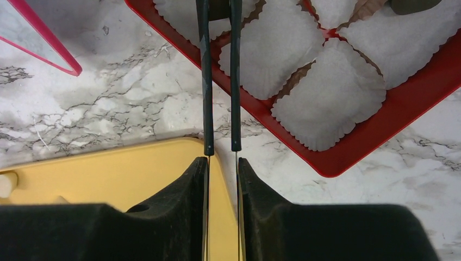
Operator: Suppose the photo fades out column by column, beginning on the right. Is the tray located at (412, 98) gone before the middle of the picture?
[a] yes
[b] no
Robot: a
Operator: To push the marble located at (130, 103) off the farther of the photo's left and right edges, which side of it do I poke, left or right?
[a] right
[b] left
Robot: b
